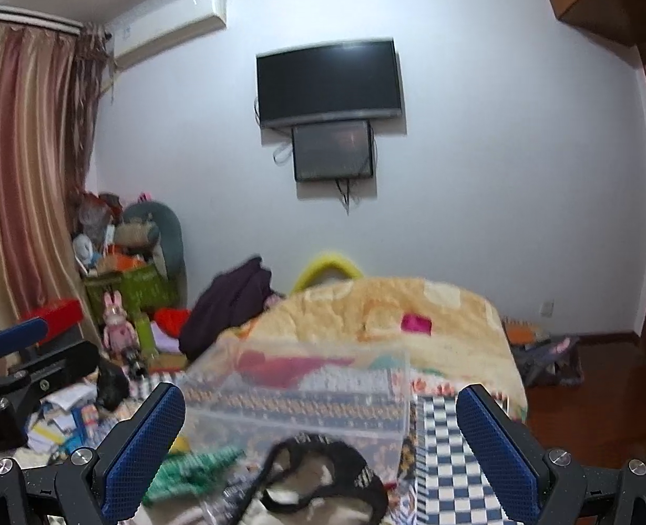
### Let me know the depth of pixel (x=431, y=65).
A) 19.9 cm B) 73.7 cm C) 142.0 cm D) 38.3 cm
C

### What depth does the camera see the patterned bedspread seen at (x=460, y=481) at?
A) 24.1 cm B) 69.3 cm C) 40.9 cm
A

### Which is closer to the camera if you compare pixel (x=133, y=251) and pixel (x=134, y=365)?
A) pixel (x=133, y=251) B) pixel (x=134, y=365)
B

### Give the 3D distance separating pixel (x=280, y=290) and the patterned bedspread seen at (x=460, y=481).
A) 78.9 cm B) 165.1 cm
B

### how far is pixel (x=447, y=361) from pixel (x=134, y=365) in real life
A) 376.5 cm B) 98.3 cm C) 736.9 cm D) 192.3 cm
B

### How distant is pixel (x=133, y=251) from pixel (x=207, y=263)?
A) 48.5 cm B) 104.3 cm
A

### What's the distance to pixel (x=207, y=263) from the camera position?
A) 379.1 cm B) 189.3 cm
B

